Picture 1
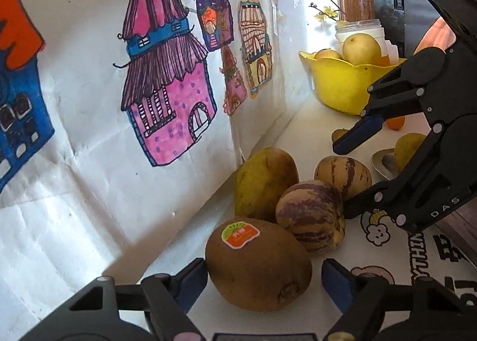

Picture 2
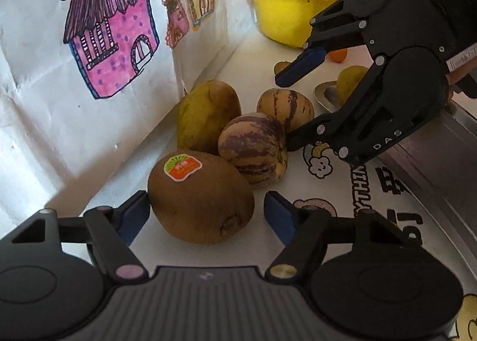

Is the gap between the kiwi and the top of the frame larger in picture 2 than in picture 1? no
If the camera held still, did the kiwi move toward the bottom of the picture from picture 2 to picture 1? yes
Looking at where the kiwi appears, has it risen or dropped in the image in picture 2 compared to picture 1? risen
